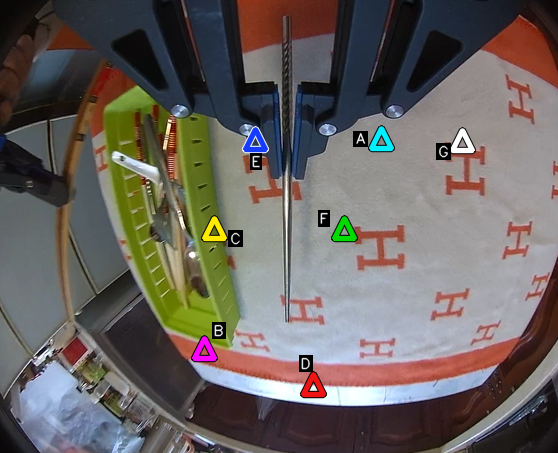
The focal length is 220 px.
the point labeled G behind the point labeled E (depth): 38 millimetres
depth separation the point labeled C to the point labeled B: 131 millimetres
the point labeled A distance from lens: 150 millimetres
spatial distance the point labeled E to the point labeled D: 378 millimetres
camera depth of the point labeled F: 187 millimetres
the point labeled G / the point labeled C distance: 244 millimetres
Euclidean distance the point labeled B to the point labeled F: 332 millimetres
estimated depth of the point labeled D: 300 millimetres
